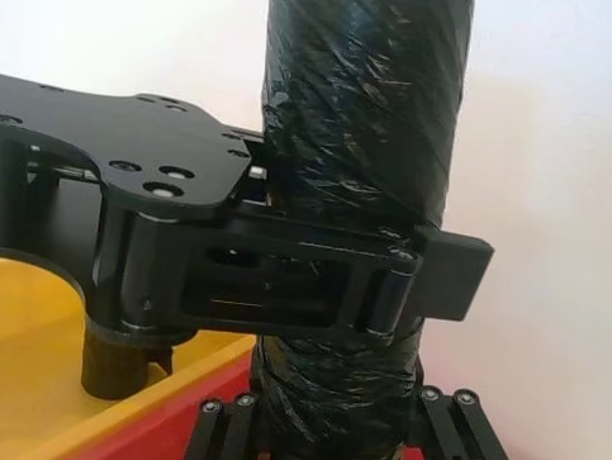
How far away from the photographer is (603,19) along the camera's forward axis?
0.239 meters

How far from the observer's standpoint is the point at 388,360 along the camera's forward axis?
12.6 centimetres

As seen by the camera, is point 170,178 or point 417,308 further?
point 417,308

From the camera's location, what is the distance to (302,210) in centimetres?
11.4

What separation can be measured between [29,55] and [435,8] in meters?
0.550

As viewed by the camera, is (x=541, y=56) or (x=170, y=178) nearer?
(x=170, y=178)

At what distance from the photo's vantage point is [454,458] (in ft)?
0.405

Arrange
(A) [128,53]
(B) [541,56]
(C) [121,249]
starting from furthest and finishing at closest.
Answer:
(A) [128,53]
(B) [541,56]
(C) [121,249]

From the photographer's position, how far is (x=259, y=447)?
0.444ft

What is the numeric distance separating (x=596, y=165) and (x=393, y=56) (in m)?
0.208

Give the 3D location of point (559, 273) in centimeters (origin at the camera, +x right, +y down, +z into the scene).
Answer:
(14.6, 2.5, 28.1)

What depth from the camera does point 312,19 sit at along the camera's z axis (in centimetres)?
9.9

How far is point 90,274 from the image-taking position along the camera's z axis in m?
0.086

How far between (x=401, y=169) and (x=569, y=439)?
11.18 inches

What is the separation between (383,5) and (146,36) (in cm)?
37.7

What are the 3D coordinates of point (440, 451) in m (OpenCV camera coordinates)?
(0.035, 0.058, 0.126)

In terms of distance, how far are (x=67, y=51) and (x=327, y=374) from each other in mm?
480

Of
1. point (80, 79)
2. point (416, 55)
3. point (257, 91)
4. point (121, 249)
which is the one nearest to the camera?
point (121, 249)

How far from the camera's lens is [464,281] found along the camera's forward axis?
0.375 ft

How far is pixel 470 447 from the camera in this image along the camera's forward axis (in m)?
0.133

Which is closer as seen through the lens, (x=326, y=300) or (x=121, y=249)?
(x=121, y=249)

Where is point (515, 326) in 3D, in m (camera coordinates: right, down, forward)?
(0.130, 0.060, 0.305)
